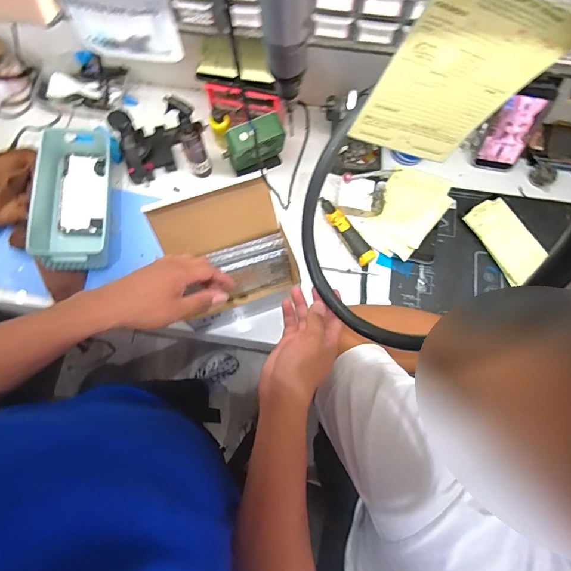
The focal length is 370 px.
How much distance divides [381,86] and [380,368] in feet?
0.974

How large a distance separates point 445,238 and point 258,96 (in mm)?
397

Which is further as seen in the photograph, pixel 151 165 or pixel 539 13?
pixel 151 165

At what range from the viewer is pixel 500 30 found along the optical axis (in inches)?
9.77

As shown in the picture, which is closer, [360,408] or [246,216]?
[360,408]

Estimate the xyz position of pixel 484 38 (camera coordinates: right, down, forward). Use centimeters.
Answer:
(13.7, -17.0, 25.5)

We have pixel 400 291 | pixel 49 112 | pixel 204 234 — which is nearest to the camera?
pixel 204 234

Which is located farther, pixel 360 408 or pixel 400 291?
pixel 400 291

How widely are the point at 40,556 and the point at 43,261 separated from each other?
493 mm

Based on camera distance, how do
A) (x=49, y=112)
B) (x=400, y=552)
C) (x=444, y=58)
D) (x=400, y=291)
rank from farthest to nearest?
(x=49, y=112), (x=400, y=291), (x=400, y=552), (x=444, y=58)

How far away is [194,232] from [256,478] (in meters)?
0.330

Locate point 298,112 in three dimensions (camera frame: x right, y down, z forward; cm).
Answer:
(2.5, -33.3, 71.4)

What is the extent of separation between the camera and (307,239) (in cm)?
42.6

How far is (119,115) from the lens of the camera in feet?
1.961

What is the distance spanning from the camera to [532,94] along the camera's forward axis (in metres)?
0.578

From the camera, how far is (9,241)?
2.024 feet

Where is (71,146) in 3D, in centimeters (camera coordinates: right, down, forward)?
(-37.8, -24.5, 65.4)

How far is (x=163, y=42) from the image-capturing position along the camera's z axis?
0.294m

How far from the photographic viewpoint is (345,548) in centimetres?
67.6

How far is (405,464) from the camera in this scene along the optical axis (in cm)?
35.2

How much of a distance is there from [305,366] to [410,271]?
1.068 ft

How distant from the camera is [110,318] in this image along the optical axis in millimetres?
402

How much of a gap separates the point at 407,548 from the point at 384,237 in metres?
0.445
